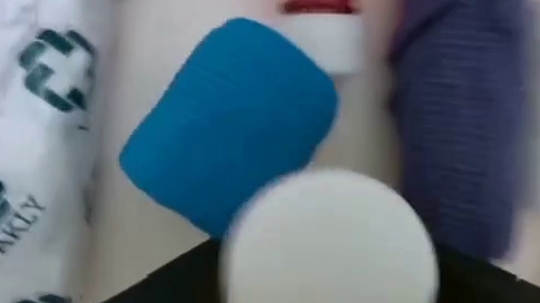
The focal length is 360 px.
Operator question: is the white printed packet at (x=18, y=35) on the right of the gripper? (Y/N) N
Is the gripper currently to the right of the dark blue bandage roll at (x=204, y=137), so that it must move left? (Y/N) Y
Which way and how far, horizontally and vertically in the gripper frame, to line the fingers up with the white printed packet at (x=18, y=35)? Go 3.2 in to the left and 2.4 in up.
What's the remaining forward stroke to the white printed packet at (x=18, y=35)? About 0.3 in along the axis.
